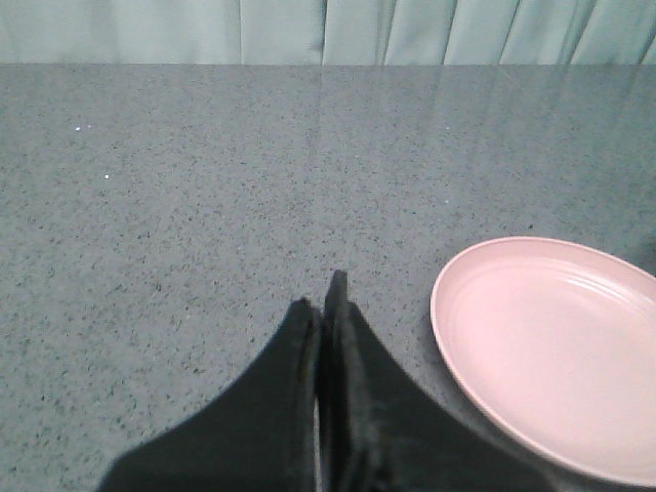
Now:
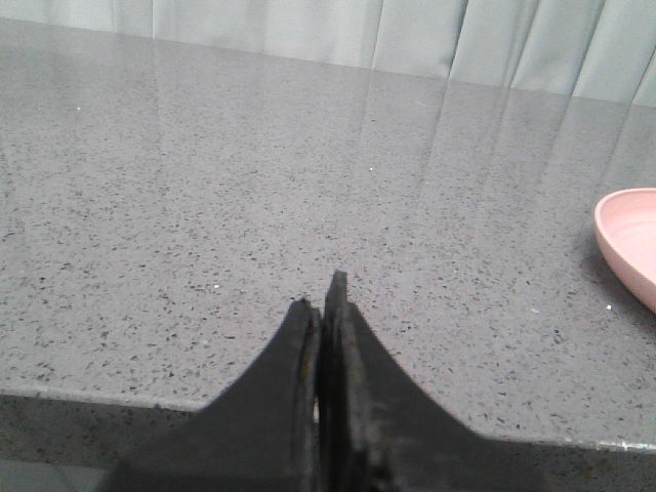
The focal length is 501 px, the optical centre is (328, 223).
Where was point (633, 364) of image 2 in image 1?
hidden
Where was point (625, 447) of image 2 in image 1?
out of view
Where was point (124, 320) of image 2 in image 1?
out of view
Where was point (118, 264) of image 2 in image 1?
out of view
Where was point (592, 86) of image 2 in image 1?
[462, 52]
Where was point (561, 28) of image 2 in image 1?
[424, 0]
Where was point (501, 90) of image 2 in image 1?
[375, 72]
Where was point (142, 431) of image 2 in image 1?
out of view
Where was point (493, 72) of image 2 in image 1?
[365, 52]
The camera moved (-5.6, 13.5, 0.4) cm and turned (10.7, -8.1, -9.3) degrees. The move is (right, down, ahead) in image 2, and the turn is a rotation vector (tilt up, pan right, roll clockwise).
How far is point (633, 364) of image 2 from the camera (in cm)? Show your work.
Same point in image 1: hidden, so can't triangulate
Estimated depth ~ 23.2 cm
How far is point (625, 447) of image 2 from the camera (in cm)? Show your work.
Same point in image 1: out of view, so can't triangulate
Estimated depth ~ 19.0 cm
